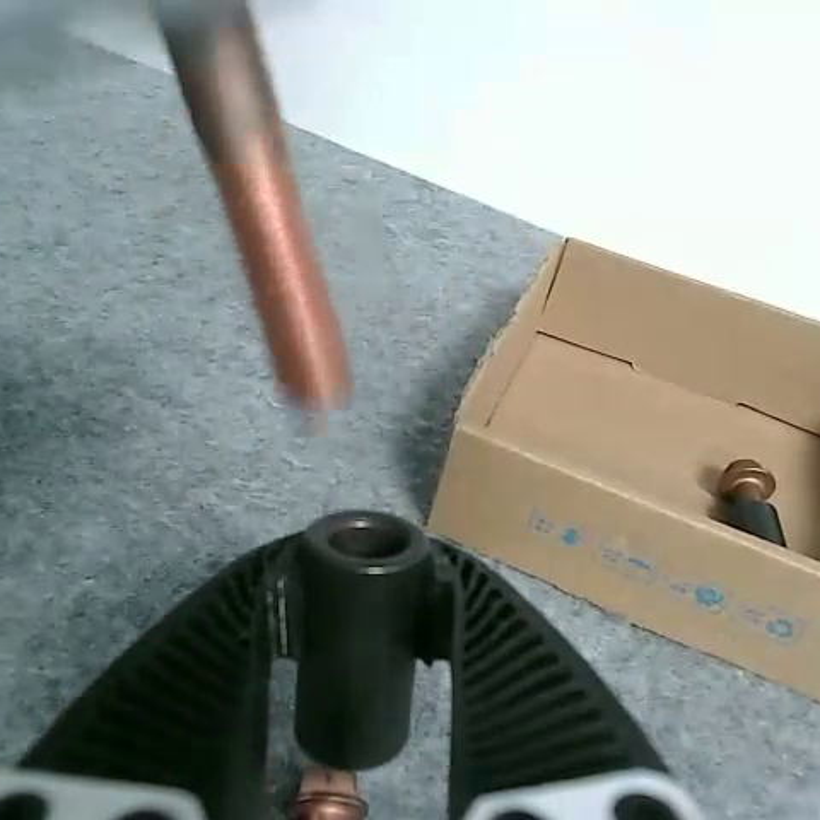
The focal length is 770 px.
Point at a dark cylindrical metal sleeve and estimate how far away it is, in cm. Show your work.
Location: (361, 562)
Opposite edges: (363, 513), (363, 767)
Size in the image = 767 − 513 = 254 px
Real size ≈ 4.0 cm
Depth = focal length × real size / size in the image = 770 × 4.0 / 254 = 12.1 cm
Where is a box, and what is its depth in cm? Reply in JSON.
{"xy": [631, 376], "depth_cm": 35.5}
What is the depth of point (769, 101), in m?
0.371
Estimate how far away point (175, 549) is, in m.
0.240
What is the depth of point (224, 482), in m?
0.263
